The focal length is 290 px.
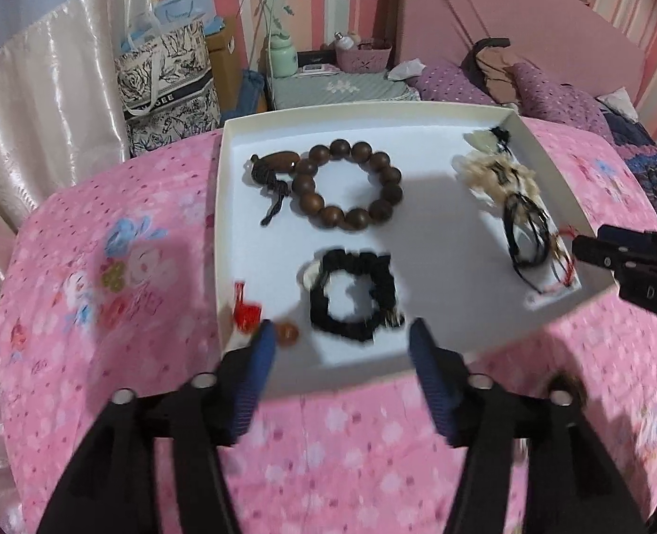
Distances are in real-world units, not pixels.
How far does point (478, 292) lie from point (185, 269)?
231 mm

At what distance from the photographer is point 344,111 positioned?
0.254 m

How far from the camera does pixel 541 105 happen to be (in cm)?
61.7

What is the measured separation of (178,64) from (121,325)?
596mm

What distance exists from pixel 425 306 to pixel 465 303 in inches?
1.30

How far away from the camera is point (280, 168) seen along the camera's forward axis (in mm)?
242

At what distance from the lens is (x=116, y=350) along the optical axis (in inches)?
6.92

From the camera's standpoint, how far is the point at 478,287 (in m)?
0.207

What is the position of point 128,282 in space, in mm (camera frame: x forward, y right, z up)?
(199, -166, -15)

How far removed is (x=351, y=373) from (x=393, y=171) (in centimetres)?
16.3

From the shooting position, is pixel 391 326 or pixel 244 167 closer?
pixel 391 326

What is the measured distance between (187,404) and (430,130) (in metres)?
0.321

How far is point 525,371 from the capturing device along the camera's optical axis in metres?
0.178

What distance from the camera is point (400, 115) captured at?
266mm

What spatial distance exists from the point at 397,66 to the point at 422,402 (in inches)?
40.34

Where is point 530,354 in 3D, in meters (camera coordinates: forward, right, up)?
(0.184, 0.160, -0.072)

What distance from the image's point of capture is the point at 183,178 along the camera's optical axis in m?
0.245

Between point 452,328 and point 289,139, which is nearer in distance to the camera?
point 452,328

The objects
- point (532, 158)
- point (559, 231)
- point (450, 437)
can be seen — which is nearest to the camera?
point (450, 437)

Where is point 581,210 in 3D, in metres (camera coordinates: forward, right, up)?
(0.203, 0.252, 0.053)

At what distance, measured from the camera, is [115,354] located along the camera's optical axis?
17.4cm

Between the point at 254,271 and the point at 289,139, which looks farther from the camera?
the point at 289,139

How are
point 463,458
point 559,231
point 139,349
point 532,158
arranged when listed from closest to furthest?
point 463,458
point 139,349
point 559,231
point 532,158
